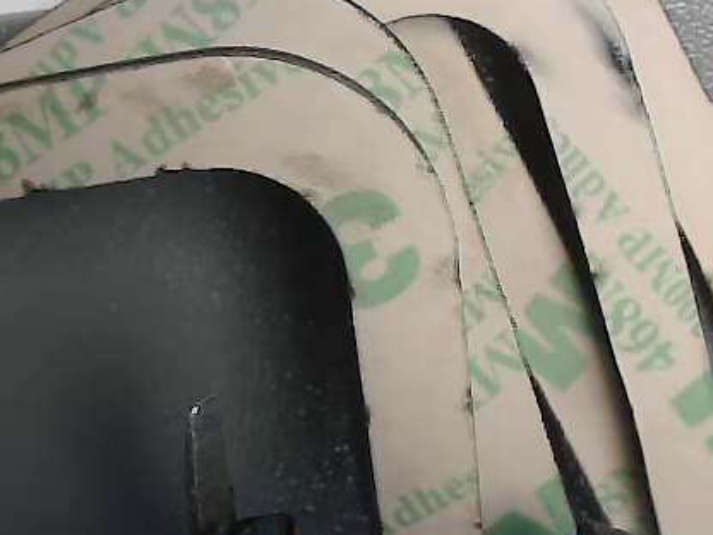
the surface at <648, 69> z distance from camera (centimeters): 13.6
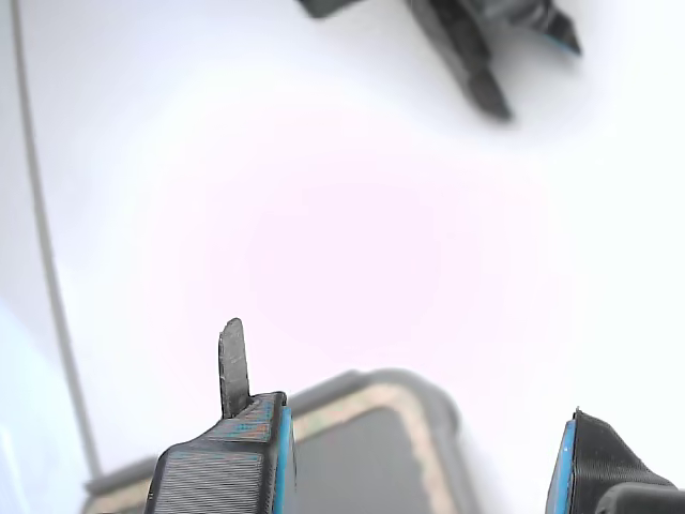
the surface at <35, 483> z distance from camera (centimeters): 49.6
